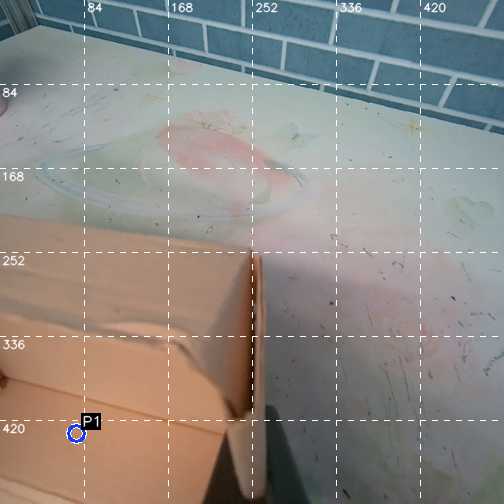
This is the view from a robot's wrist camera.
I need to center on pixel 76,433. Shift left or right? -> Left
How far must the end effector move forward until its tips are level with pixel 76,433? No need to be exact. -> 2 in
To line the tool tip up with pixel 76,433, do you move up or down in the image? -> Down
